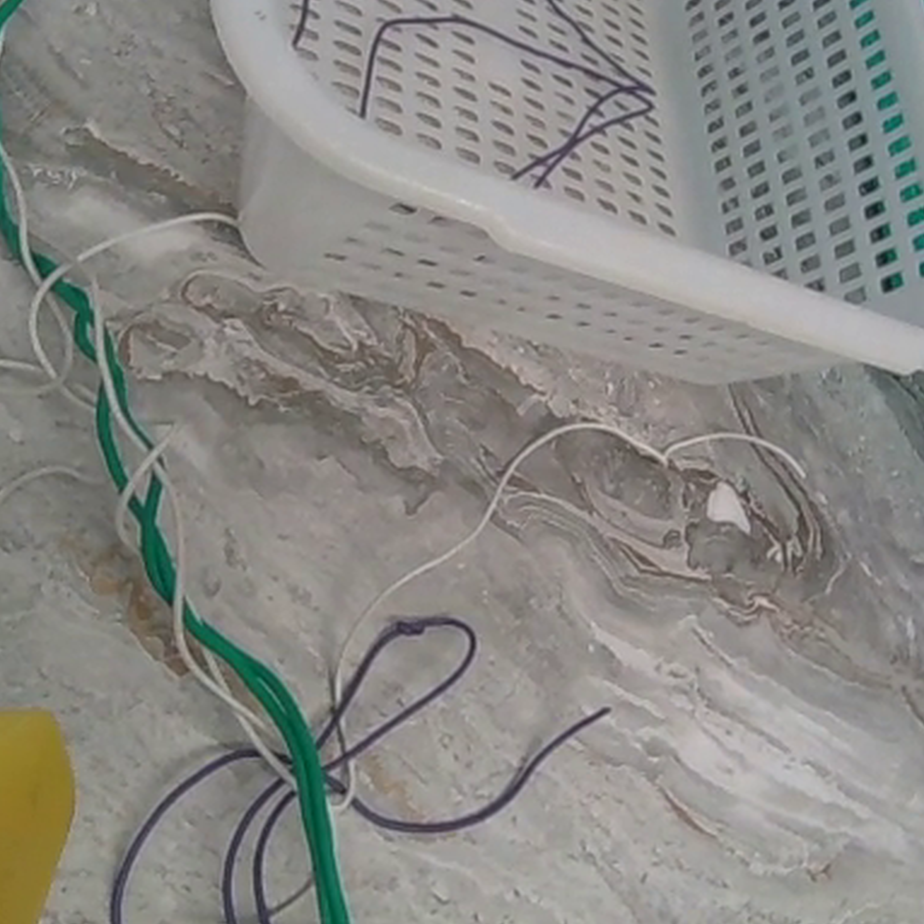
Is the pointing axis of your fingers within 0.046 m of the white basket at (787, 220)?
Nope.

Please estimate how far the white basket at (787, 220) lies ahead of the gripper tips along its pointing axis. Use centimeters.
29.7

